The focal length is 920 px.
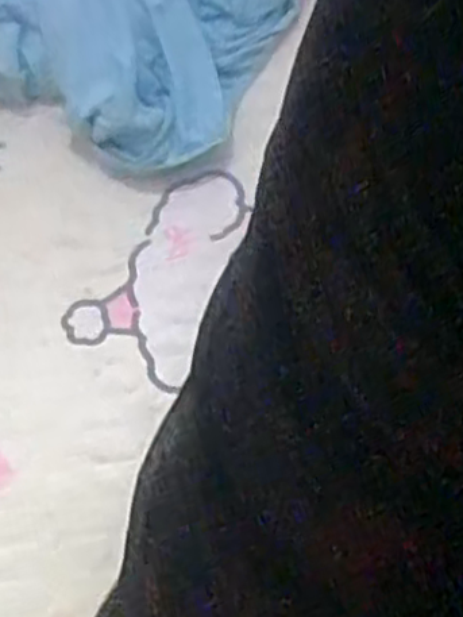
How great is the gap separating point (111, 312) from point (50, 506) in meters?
0.139

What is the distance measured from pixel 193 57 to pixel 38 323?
227 mm

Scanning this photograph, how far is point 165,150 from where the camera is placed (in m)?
0.679

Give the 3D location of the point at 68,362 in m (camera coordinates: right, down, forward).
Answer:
(-0.113, 0.038, 0.642)

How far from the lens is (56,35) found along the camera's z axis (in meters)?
0.699

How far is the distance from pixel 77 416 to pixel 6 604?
0.131m

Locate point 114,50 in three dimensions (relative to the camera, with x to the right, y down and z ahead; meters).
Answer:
(-0.084, -0.183, 0.681)

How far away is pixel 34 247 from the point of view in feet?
2.189

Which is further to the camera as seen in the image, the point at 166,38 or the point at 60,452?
the point at 166,38

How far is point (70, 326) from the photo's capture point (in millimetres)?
646

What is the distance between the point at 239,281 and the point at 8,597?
14.06 inches

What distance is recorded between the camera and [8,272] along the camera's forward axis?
66.4 cm

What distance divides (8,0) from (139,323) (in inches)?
10.58

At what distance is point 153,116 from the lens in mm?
675

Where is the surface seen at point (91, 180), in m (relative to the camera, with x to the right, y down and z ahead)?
(-0.102, -0.092, 0.684)

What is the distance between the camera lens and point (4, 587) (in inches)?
22.76

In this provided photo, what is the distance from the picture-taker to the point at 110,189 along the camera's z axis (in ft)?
2.222

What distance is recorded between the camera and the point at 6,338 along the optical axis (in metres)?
0.651

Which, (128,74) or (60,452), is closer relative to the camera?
(60,452)

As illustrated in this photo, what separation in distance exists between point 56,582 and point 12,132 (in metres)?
0.336
